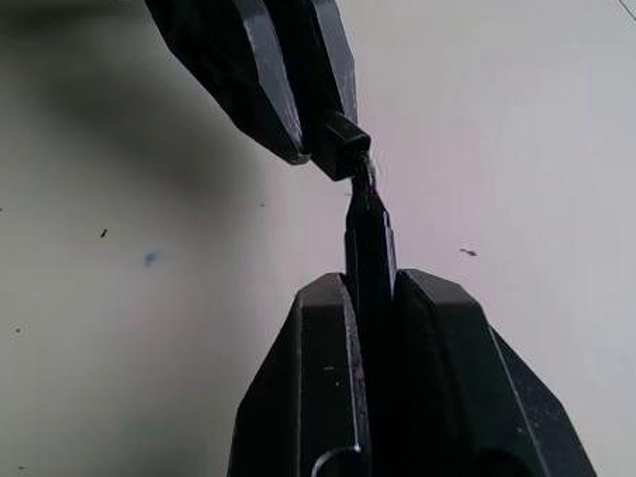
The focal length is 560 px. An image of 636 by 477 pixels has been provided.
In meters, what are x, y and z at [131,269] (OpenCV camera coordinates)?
(-0.046, 0.008, 0.136)

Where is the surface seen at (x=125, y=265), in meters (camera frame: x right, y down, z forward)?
(-0.048, 0.007, 0.136)

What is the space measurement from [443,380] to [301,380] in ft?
0.055

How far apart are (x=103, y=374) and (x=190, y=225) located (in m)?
0.044

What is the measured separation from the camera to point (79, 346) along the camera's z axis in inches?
4.82

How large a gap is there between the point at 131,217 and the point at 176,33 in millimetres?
47

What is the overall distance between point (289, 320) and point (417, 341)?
18 mm

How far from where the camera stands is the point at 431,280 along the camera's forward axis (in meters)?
0.088

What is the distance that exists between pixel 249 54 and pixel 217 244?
0.049 meters

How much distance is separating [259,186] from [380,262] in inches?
2.68

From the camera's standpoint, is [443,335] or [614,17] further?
[614,17]

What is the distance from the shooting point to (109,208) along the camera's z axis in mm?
143

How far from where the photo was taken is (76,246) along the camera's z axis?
0.136 meters

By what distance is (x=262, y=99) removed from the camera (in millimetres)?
122

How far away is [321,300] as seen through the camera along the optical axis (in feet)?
0.271

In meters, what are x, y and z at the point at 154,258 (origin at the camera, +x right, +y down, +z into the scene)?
(-0.041, 0.005, 0.139)

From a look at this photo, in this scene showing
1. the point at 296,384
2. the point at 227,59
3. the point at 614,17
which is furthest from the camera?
the point at 614,17

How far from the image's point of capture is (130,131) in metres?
0.154

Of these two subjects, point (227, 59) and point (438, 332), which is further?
point (227, 59)

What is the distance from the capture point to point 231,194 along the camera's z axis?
0.151 metres

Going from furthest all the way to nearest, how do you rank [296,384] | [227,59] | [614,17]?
[614,17] > [227,59] > [296,384]

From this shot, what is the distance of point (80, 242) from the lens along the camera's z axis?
137 millimetres

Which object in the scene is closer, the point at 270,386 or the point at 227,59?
the point at 270,386
